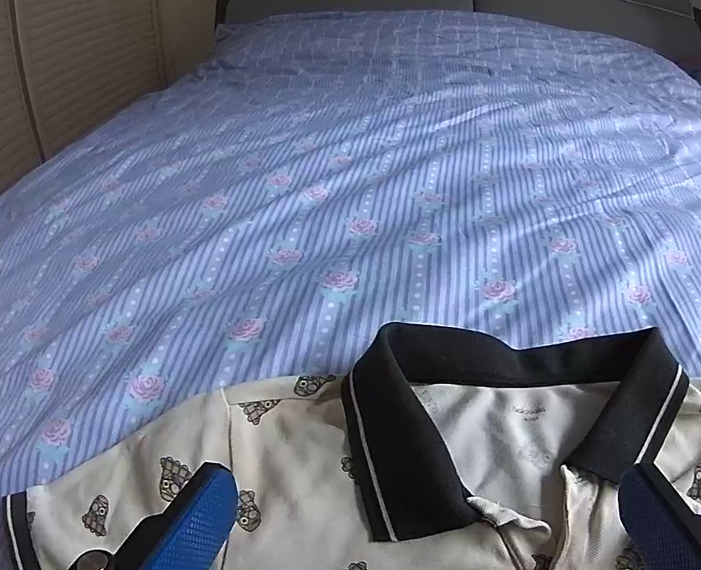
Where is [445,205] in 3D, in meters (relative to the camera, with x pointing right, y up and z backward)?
(0.080, 0.068, -0.384)

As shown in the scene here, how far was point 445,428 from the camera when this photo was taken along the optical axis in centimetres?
21.4

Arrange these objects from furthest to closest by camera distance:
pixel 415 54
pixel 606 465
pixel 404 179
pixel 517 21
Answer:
pixel 517 21
pixel 415 54
pixel 404 179
pixel 606 465

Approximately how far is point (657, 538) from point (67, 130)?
1.832m

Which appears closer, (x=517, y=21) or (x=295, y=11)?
(x=517, y=21)

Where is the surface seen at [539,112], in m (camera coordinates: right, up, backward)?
(0.261, 0.255, -0.592)

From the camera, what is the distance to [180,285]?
0.331m

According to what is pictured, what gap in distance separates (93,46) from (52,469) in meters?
1.805

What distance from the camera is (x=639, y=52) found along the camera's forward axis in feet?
3.431

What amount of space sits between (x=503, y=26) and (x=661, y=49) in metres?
0.677

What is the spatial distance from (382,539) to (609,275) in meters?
0.234

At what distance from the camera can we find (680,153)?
50.8cm

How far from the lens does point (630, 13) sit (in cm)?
123.8

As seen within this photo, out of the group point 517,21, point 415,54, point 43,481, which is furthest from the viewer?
point 517,21

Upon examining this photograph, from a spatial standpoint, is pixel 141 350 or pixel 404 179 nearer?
pixel 141 350

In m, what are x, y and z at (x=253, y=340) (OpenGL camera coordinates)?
(-0.059, -0.032, -0.272)

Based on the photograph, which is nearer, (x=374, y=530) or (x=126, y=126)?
(x=374, y=530)

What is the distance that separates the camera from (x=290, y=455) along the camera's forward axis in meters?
0.214

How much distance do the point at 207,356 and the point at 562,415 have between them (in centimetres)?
20.4

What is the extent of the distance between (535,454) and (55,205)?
0.589 m

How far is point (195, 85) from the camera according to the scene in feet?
3.409

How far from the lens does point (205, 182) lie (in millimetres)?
469

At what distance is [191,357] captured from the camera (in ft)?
0.885
